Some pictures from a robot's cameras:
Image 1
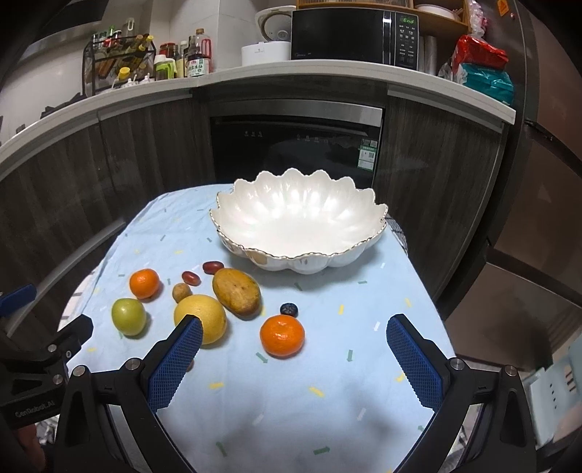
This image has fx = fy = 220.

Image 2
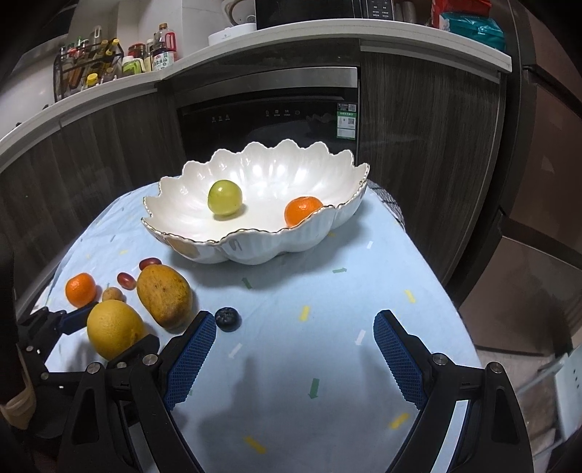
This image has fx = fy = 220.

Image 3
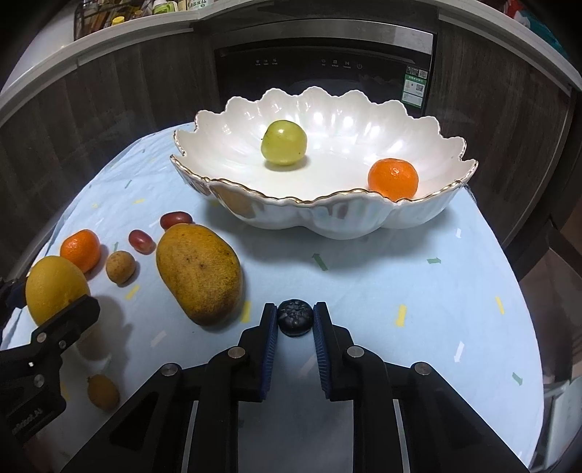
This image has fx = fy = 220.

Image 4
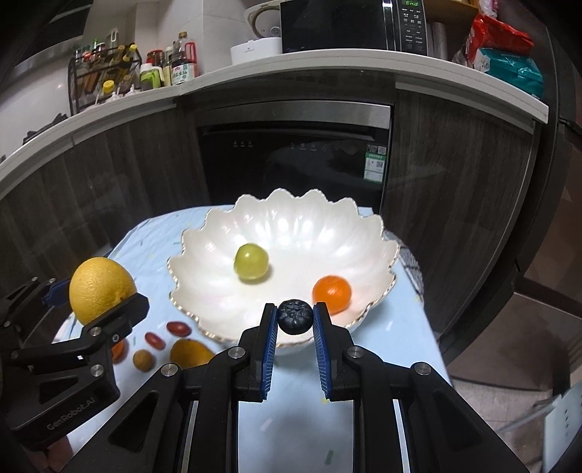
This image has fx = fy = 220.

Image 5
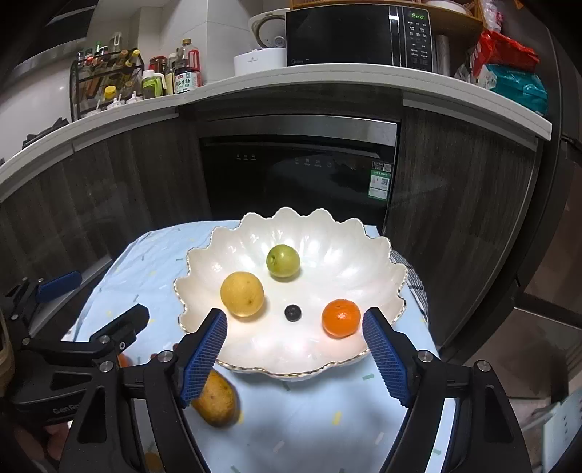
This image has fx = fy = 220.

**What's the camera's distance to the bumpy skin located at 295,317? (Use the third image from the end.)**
Approximately 116 millimeters.

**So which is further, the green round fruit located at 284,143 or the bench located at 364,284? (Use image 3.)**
The more distant is the green round fruit.

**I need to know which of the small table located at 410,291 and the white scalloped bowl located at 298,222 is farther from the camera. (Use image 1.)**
The white scalloped bowl lies farther out.

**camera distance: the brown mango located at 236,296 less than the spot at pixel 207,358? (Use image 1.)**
no

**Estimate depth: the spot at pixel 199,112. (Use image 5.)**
It's roughly 558 millimeters from the lens.

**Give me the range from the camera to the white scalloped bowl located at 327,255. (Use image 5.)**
Its depth is about 354 millimeters.

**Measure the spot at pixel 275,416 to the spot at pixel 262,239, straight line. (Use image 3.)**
Roughly 123 millimeters.

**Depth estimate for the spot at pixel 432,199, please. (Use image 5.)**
The camera is 402 millimeters from the spot at pixel 432,199.

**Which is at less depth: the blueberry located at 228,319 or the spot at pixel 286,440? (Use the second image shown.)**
The spot at pixel 286,440 is nearer.

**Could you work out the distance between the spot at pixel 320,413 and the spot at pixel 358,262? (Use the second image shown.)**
Looks like 146 millimeters.

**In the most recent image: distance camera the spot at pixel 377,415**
Close to 168 millimeters.

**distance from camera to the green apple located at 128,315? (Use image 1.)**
I'd say 201 millimeters.

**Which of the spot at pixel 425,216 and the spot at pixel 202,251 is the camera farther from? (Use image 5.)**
The spot at pixel 425,216, by depth.

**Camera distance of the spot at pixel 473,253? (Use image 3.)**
It's about 150 millimeters away.

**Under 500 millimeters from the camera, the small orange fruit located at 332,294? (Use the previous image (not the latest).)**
yes

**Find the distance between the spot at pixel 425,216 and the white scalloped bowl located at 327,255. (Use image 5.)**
262 millimeters

